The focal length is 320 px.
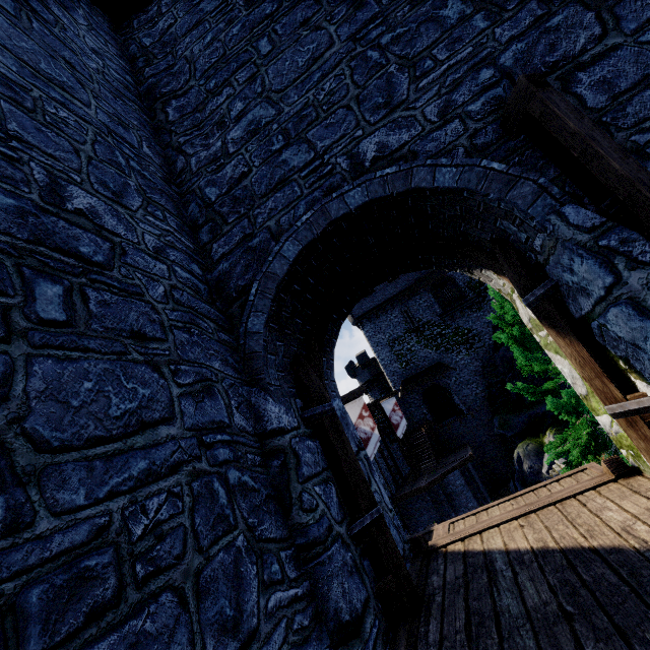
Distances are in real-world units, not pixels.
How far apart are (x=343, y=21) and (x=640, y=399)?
4.99 metres

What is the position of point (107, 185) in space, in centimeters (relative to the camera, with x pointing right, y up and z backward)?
(-202, 129, -301)

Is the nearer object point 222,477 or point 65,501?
point 65,501

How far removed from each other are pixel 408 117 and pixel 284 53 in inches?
82.5

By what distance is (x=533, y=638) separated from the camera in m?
2.12

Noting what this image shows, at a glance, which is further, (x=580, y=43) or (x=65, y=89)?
(x=65, y=89)

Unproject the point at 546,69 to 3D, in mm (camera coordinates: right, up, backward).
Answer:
(1979, 2278, -2898)

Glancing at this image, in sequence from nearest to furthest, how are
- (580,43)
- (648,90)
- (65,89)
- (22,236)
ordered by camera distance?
(22,236) < (648,90) < (580,43) < (65,89)

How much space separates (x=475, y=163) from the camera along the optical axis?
9.54 ft

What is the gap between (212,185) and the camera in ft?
13.7

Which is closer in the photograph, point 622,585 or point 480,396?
point 622,585

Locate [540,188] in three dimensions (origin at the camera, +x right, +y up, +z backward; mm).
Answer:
(1779, 1126, -2680)

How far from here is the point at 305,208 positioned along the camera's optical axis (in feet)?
11.8

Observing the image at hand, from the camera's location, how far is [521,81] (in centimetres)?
265

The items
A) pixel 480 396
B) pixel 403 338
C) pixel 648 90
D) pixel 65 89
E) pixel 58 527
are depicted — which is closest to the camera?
pixel 58 527

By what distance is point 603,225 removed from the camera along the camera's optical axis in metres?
2.37

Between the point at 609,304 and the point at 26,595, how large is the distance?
3.60 m

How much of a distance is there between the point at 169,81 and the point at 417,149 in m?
4.20

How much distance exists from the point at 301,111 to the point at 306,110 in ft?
0.22

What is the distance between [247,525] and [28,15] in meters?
5.38

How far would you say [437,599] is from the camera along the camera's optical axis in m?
3.06

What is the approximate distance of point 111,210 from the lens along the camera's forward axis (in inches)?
113

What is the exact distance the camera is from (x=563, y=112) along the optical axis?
8.14 ft
